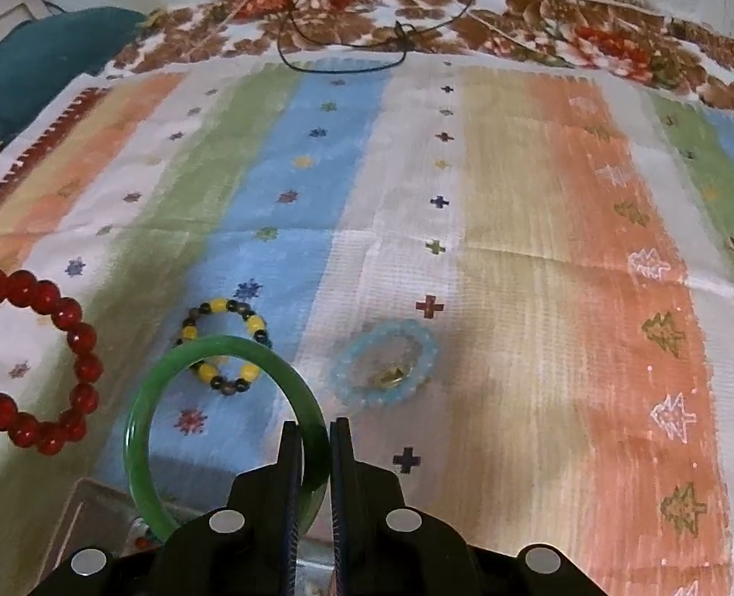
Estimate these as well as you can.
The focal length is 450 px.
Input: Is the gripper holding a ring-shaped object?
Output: Yes, it is.
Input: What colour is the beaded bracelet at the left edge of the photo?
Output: The bracelet at the left edge is red.
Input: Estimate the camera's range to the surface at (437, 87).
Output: 53.3 cm.
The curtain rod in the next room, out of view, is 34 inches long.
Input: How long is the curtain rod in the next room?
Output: 34 inches
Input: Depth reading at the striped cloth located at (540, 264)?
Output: 33.3 cm.
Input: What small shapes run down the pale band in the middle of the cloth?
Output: Small crosses or plus signs
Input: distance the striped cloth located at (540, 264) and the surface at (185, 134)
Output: 44.3 cm.
